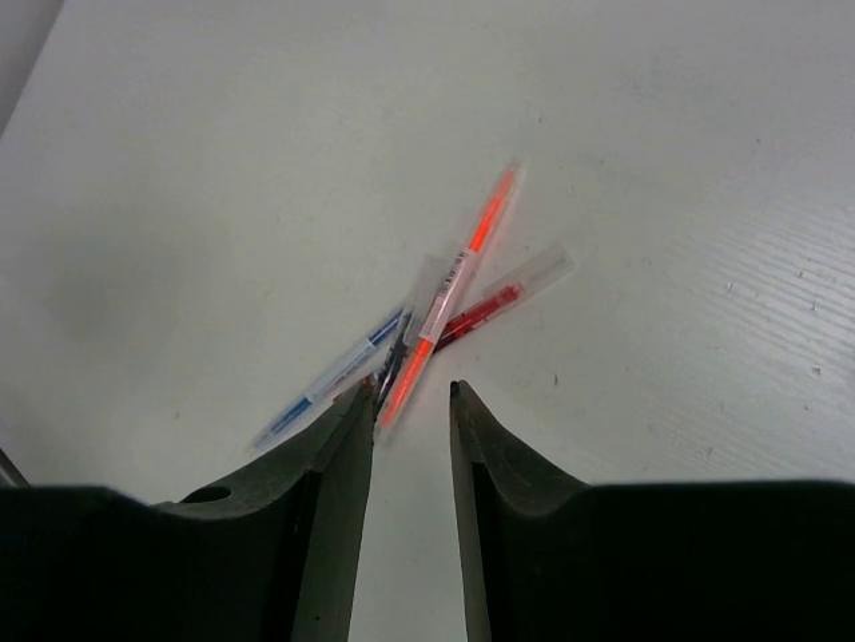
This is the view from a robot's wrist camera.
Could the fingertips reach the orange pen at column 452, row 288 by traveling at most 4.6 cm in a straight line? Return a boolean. False
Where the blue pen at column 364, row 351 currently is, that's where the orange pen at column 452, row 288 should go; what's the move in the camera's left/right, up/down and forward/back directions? 4 cm to the left, 3 cm down, 2 cm forward
